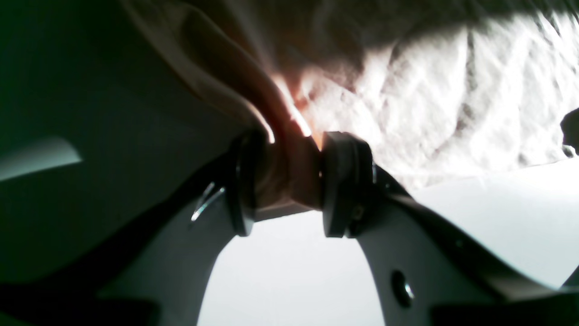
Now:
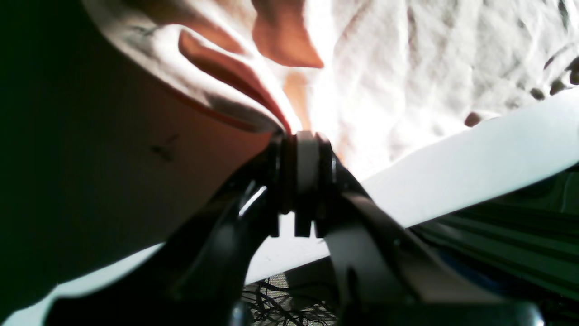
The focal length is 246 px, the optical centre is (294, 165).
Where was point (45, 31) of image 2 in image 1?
[28, 99]
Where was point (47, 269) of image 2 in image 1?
out of view
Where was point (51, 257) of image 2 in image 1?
out of view
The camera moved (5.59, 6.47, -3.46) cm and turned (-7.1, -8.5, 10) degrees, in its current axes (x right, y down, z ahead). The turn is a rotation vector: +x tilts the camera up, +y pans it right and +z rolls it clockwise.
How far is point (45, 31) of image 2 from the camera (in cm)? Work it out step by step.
In image 1: (28, 99)
Lens distortion: too large to triangulate
Estimated depth ~ 16.0 cm
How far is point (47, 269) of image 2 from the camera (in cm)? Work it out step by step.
In image 1: out of view, so can't triangulate
Estimated depth ~ 16.1 cm
